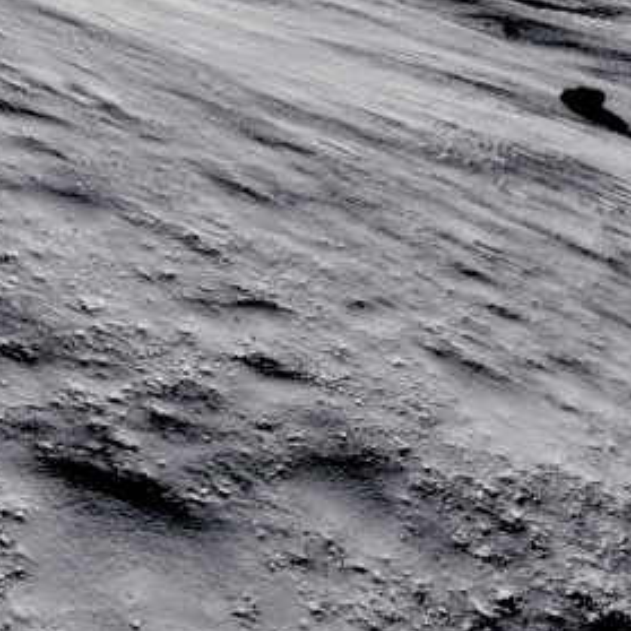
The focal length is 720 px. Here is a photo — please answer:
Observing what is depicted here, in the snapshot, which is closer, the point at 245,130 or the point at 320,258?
the point at 320,258

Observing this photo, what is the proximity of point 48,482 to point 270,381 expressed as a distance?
2.07 m

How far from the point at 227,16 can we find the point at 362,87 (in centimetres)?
1314

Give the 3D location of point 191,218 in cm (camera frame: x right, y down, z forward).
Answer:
(-134, -113, 838)

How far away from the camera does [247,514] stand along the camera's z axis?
4940 mm

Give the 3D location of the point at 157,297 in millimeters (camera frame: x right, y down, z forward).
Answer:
(-1358, -188, 6729)

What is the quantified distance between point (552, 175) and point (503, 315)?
38.0 ft

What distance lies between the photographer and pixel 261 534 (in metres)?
4.83

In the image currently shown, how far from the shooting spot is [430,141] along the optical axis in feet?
58.8

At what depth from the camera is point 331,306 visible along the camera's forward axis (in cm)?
782

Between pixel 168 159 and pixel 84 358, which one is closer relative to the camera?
pixel 84 358

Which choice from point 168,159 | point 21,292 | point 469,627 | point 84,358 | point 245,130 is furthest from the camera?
point 245,130

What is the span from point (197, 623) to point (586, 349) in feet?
22.1

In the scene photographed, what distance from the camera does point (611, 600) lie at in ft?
17.7

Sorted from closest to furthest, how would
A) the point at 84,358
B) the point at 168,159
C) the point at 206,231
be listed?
1. the point at 84,358
2. the point at 206,231
3. the point at 168,159

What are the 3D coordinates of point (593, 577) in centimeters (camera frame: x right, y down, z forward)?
(219, 203, 554)

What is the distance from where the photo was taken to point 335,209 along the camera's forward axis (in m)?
10.5

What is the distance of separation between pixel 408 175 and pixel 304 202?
4013mm

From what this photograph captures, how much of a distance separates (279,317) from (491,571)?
10.3 ft

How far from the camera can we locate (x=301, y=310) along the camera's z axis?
7.50 meters

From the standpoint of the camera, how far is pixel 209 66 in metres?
16.5

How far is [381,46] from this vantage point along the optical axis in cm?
3892

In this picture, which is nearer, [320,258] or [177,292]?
[177,292]
